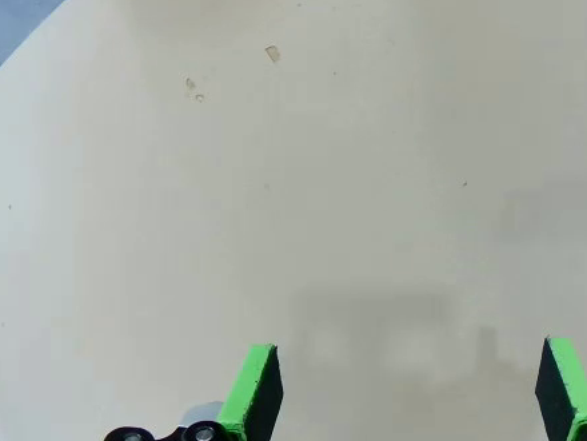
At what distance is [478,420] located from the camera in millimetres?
211

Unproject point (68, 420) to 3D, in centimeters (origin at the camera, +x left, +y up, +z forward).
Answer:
(16.0, -14.1, 29.6)

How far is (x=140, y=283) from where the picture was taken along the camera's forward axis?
0.285m

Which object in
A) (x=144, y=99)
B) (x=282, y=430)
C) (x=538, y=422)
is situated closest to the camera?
(x=538, y=422)

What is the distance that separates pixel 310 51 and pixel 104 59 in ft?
0.527

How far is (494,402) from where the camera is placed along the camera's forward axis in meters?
0.210

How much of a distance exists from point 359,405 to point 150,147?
19.7cm

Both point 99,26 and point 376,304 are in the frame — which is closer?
point 376,304

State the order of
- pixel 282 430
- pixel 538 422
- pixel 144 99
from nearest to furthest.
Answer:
1. pixel 538 422
2. pixel 282 430
3. pixel 144 99

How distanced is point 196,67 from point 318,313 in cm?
16.9

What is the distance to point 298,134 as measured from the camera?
26.2 centimetres

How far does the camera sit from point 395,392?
22.7 centimetres

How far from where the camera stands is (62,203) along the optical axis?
1.045 ft

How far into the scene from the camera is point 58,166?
0.325m

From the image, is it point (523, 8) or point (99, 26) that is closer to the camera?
point (523, 8)

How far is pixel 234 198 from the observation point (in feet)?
0.887

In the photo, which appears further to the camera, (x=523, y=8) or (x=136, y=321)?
(x=136, y=321)

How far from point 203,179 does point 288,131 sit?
2.29 inches

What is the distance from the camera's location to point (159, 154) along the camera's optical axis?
0.292 metres

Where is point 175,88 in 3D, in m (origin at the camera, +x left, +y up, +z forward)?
(0.077, 0.083, 0.296)

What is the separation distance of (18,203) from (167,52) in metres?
0.169

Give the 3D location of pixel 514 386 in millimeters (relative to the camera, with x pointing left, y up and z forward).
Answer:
(-105, -82, 208)

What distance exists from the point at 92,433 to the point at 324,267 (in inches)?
7.83
